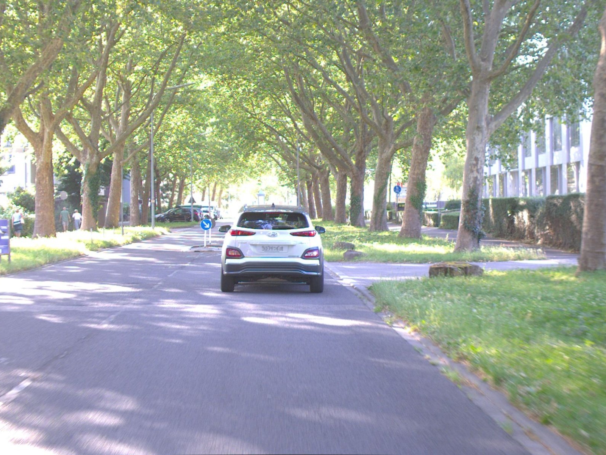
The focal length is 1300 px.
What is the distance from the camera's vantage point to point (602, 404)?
9.18m

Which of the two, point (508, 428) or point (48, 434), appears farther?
point (508, 428)

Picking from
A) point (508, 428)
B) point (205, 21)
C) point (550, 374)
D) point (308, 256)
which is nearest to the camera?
point (508, 428)

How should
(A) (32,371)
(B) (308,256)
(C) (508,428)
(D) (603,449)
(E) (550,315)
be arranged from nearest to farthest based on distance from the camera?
(D) (603,449) → (C) (508,428) → (A) (32,371) → (E) (550,315) → (B) (308,256)

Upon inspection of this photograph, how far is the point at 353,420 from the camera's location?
31.1 feet

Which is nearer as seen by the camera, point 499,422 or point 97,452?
point 97,452

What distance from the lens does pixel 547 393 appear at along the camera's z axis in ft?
32.9

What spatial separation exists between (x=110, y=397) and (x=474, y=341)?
4660mm

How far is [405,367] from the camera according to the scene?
12.5 m

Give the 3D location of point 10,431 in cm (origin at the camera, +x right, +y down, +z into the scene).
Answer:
(-199, 137, 879)

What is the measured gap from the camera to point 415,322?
55.6 feet

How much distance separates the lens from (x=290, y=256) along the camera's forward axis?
71.5 ft

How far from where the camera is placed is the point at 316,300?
21.4m

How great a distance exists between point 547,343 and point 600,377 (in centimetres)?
249

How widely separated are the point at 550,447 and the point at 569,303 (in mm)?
10179

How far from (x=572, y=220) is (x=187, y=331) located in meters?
33.4

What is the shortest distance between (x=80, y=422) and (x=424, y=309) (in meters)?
8.96

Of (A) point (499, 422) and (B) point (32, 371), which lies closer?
(A) point (499, 422)

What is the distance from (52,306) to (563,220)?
1248 inches

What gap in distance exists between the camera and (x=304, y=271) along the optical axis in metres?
21.8

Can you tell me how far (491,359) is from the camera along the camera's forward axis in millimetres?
11829

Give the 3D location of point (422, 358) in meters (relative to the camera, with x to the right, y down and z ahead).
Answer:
(1.22, 1.32, 13.24)

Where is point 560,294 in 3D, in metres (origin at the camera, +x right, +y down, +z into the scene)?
(3.92, 1.02, 19.81)
